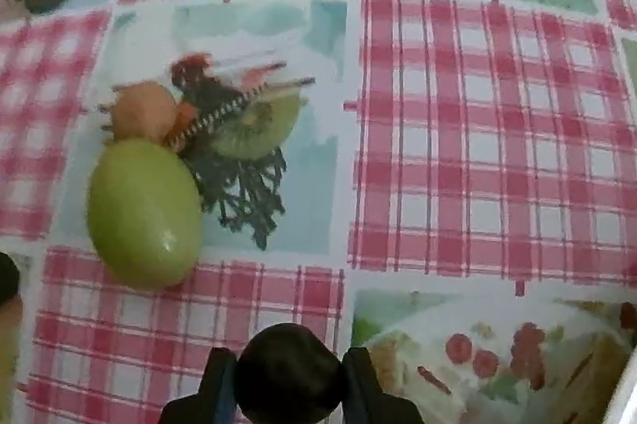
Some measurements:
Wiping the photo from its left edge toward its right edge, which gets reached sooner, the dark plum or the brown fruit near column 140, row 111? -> the brown fruit
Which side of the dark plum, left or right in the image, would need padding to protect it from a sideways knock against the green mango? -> left
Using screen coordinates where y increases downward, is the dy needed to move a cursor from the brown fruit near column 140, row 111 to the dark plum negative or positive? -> positive
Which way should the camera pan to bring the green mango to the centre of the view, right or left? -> left
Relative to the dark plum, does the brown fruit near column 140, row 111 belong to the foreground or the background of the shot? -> the background
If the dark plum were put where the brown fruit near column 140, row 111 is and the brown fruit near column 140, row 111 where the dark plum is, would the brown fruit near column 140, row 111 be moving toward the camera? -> yes
